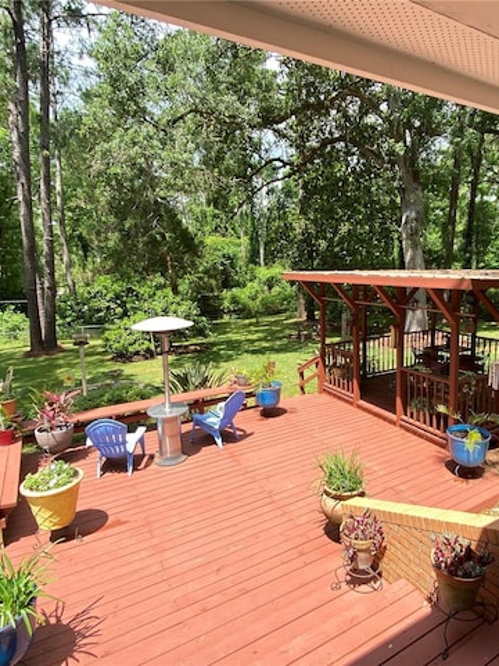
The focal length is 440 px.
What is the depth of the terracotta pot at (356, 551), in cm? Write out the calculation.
Edge pixels: (358, 538), (358, 570)
Actual span ≈ 27.1 cm
Apparent span = 570 − 538 = 32 px
Distance from the camera = focal length × actual span ÷ apparent span = 440 × 27.1 ÷ 32 = 372.6 cm
